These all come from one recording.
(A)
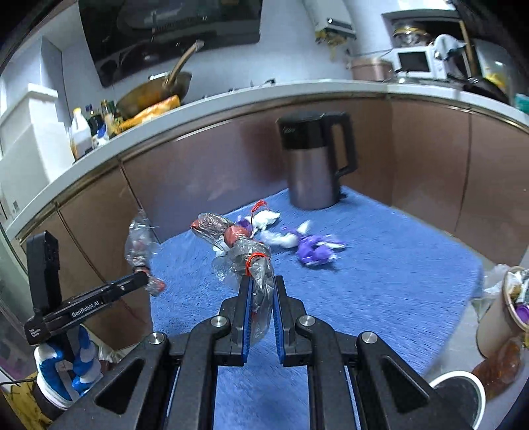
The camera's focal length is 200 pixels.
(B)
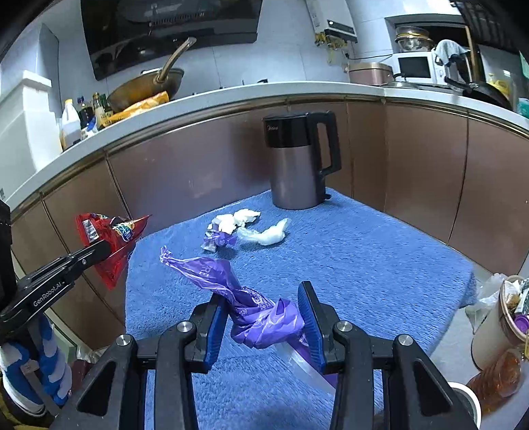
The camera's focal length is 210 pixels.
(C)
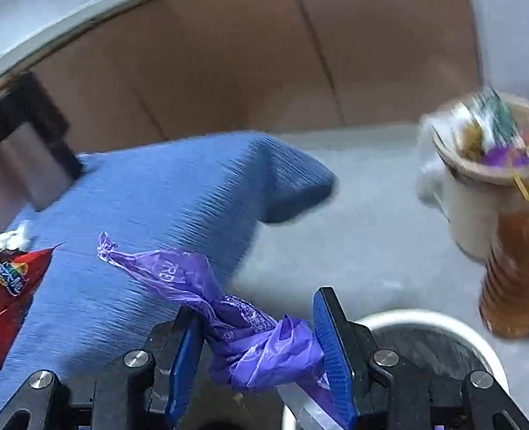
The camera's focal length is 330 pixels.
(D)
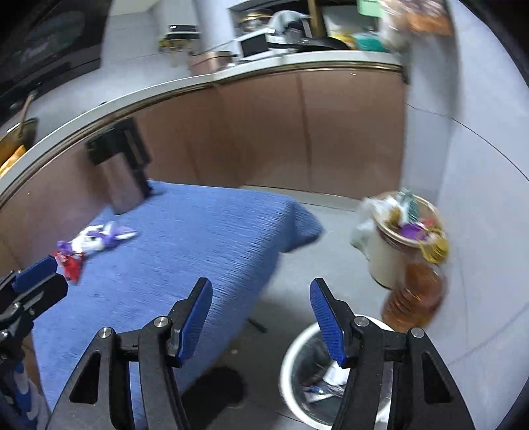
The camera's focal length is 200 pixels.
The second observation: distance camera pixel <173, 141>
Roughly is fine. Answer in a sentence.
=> Relative to the camera, pixel <173, 141> sits at a depth of 51cm.
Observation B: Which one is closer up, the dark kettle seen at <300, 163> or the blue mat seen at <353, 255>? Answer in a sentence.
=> Between the dark kettle seen at <300, 163> and the blue mat seen at <353, 255>, the one closer to the camera is the blue mat.
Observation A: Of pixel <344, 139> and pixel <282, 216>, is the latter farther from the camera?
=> yep
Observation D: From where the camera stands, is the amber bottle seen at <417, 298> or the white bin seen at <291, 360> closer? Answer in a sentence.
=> Depth-wise, of the amber bottle seen at <417, 298> and the white bin seen at <291, 360>, the nearer is the white bin.
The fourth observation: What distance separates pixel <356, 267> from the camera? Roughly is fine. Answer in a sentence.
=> In camera coordinates, pixel <356, 267> has a depth of 77cm.
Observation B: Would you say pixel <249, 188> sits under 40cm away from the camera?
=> nope
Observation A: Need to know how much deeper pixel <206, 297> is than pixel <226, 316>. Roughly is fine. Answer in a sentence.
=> Depth-wise, pixel <206, 297> exceeds pixel <226, 316> by 27cm.
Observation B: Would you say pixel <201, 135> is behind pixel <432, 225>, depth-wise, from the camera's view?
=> nope
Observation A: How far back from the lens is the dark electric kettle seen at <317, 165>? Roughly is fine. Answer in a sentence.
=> The estimated depth of the dark electric kettle seen at <317, 165> from the camera is 46cm.
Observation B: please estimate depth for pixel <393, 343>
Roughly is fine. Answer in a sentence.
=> Pixel <393, 343> lies at roughly 6cm from the camera.
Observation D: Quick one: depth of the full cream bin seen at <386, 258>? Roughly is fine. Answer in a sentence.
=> The distance from the camera to the full cream bin seen at <386, 258> is 57cm.
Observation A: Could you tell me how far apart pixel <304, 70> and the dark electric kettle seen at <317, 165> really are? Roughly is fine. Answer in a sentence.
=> The actual distance between pixel <304, 70> and the dark electric kettle seen at <317, 165> is close to 109cm.
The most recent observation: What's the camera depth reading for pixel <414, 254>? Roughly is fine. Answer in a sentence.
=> Seen from the camera, pixel <414, 254> lies at a depth of 46cm.
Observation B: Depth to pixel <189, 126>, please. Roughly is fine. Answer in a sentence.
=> The distance between the lens and pixel <189, 126> is 52cm.
